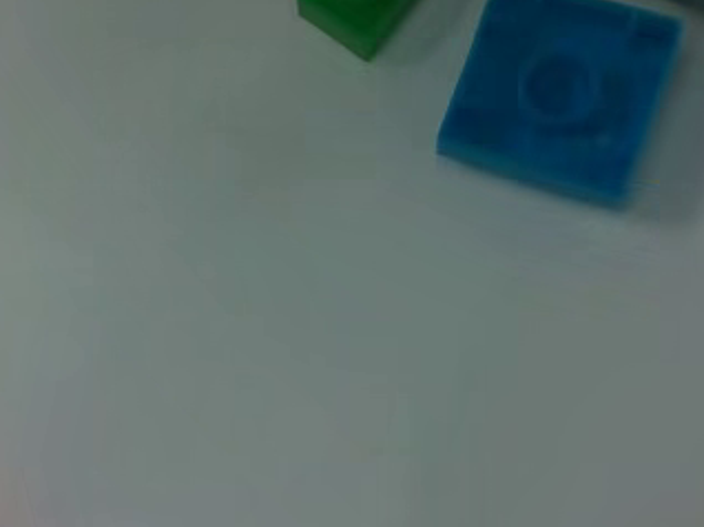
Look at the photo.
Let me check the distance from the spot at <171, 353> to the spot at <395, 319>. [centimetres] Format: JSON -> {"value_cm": 3.9}
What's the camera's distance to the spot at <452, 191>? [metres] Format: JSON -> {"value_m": 0.237}
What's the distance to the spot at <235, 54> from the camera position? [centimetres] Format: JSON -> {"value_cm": 24.3}
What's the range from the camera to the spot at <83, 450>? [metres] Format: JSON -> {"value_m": 0.227}
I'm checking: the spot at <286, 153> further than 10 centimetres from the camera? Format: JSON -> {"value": true}
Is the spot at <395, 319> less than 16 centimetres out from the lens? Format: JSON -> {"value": false}
